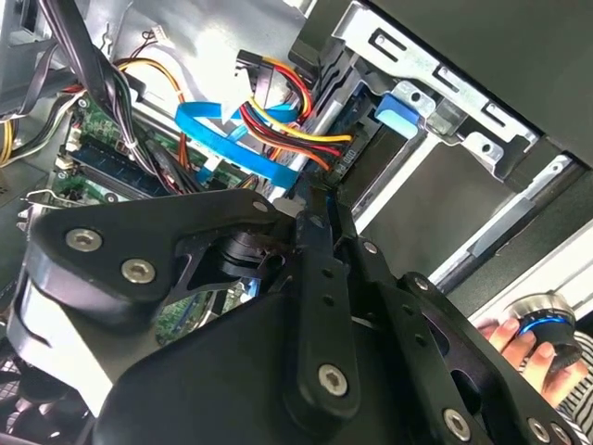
**Question:** Check whether the distance from the camera to the power connector @ (x=264, y=75) exceeds 7cm. Yes or no?
**Answer:** yes

**Question:** Is pixel (x=448, y=189) nearer the camera than pixel (x=508, y=148), or is it the reverse?
**Answer:** pixel (x=508, y=148)

**Question:** What is the range offset of pixel (x=383, y=110) behind pixel (x=491, y=368)? Answer in cm. Digits only.
**Answer:** 4

**Question:** Does pixel (x=561, y=65) fall at a range of less than 25cm from the camera? Yes or no?
**Answer:** yes

**Question:** I'm trying to tell which is farther from the camera, pixel (x=402, y=124) or pixel (x=356, y=19).
**Answer:** pixel (x=402, y=124)

**Question:** From the power connector @ (x=264, y=75), how far is pixel (x=561, y=65)? Answer in cm. Digits only.
**Answer:** 10

